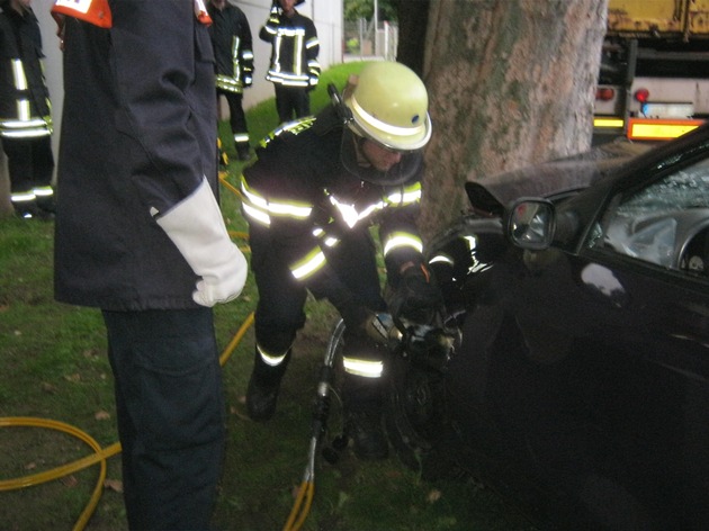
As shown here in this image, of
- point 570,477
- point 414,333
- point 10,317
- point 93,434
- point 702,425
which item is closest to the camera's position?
point 702,425

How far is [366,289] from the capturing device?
3371 millimetres

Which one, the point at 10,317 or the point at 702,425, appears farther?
the point at 10,317

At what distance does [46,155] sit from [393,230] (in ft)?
14.5

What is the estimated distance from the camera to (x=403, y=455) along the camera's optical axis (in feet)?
10.3

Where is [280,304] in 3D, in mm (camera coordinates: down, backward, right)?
(166, -3322, -315)

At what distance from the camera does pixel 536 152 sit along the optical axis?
13.2 ft

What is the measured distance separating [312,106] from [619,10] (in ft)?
26.9

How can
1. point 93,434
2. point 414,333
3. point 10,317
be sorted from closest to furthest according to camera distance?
point 414,333 < point 93,434 < point 10,317

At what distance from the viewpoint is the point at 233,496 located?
3104mm

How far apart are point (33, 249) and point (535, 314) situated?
4871 millimetres

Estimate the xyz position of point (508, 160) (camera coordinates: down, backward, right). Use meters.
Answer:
(-0.54, -4.02, 0.79)

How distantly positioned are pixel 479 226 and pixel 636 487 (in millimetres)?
1288

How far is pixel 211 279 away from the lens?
189 centimetres

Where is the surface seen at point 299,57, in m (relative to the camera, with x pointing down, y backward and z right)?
(-2.52, -9.43, -0.66)

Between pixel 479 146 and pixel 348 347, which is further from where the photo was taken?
pixel 479 146

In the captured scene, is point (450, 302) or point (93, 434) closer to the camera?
point (450, 302)

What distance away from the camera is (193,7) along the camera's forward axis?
1834mm

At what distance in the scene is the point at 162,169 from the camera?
1.77 metres

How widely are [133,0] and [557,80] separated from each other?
8.92 ft

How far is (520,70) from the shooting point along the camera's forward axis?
12.7ft

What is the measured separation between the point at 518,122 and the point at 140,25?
2.62 meters

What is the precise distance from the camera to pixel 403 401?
3039 mm
